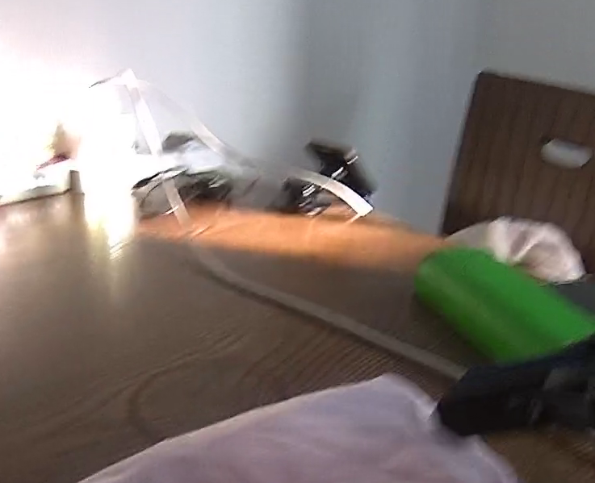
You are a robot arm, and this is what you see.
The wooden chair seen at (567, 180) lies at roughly 87.7 cm from the camera.
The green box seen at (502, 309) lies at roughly 35.6 cm from the camera.
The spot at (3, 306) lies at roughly 37.9 cm from the camera.
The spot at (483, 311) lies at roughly 36.7 cm from the camera.
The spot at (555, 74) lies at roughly 117.0 cm from the camera.
